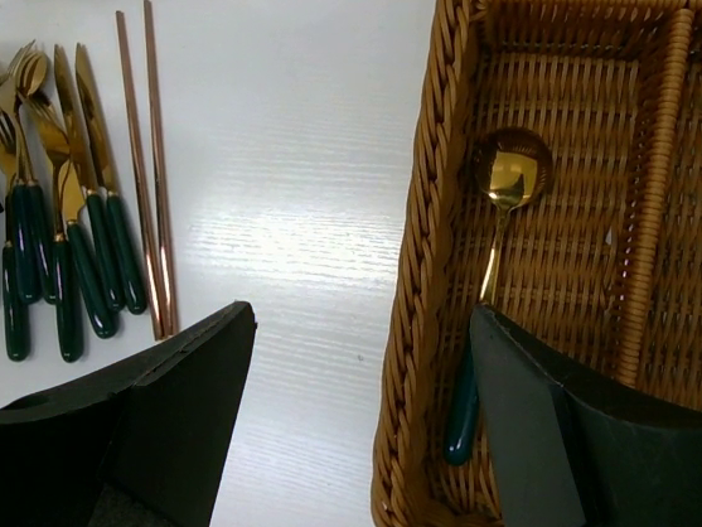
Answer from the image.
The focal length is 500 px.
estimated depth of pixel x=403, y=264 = 8.9 in.
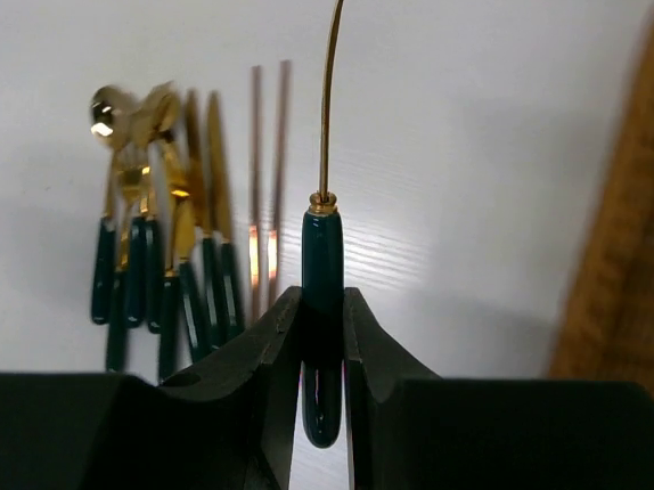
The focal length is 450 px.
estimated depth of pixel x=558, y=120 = 10.3 in.
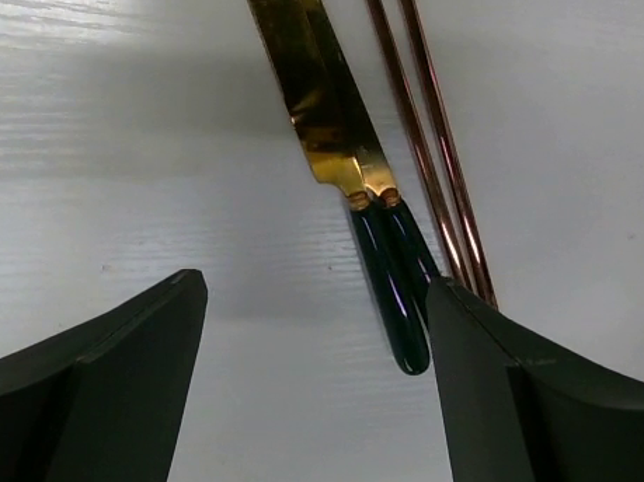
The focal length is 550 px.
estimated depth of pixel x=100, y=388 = 3.4 in.
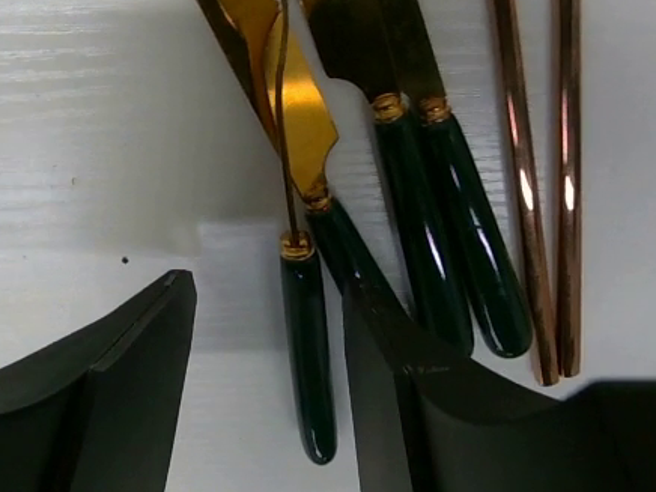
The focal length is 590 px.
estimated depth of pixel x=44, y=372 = 3.2 in.
